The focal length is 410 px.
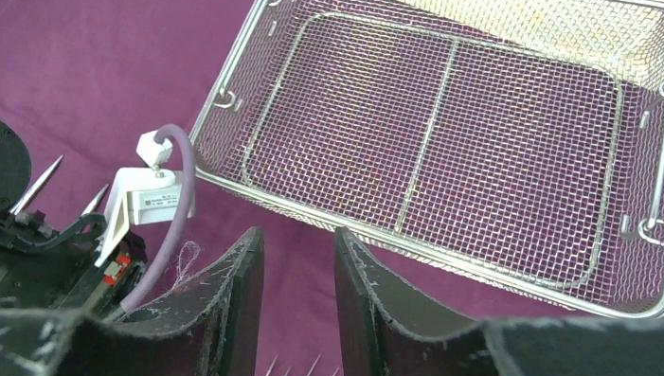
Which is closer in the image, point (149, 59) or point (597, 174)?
point (597, 174)

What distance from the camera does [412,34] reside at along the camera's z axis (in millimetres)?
420

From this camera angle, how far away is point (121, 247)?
10.09 inches

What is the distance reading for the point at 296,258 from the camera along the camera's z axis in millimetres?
354

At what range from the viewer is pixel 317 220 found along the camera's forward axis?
1.003ft

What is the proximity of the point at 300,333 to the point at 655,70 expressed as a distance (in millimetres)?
381

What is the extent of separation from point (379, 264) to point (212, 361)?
0.054 metres

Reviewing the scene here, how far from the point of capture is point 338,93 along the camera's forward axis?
15.95 inches

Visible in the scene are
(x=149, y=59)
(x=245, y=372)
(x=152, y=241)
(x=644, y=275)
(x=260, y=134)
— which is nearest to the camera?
(x=245, y=372)

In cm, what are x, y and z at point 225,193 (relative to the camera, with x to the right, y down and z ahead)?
(-10.0, 0.5, 38.0)

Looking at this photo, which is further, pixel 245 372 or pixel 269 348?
pixel 269 348

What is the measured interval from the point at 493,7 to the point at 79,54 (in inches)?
17.84

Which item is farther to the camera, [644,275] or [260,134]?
[260,134]

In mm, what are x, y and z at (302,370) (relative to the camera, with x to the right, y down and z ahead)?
(-24, 145, 326)

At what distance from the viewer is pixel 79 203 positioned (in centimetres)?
39.2

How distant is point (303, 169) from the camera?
0.380 meters

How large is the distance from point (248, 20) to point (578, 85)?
1.009 feet

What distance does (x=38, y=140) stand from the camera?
42.1cm

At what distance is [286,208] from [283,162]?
0.085 m

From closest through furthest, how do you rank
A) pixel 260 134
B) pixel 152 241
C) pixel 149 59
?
pixel 152 241
pixel 260 134
pixel 149 59

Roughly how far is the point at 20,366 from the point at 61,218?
17.10 inches

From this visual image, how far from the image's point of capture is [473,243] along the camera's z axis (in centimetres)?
34.6

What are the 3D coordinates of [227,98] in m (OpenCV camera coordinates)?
(-0.090, -0.077, 0.347)
